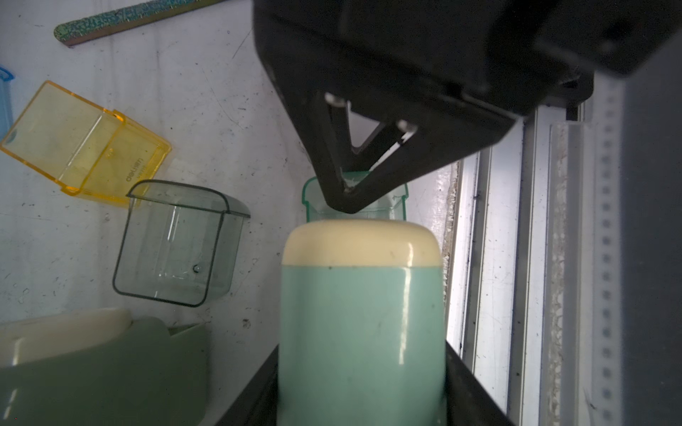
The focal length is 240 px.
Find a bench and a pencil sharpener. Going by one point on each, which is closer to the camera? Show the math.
Bench: pixel (206, 111), depth ~ 15.9 cm
Pencil sharpener: pixel (361, 295), depth ~ 6.6 cm
Comparison: 6.6 < 15.9
Closer to the camera: pencil sharpener
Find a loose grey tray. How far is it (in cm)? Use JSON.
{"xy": [177, 250], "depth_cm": 14.6}
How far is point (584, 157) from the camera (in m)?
0.158
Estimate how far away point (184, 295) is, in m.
0.142
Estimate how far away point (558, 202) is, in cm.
15.4
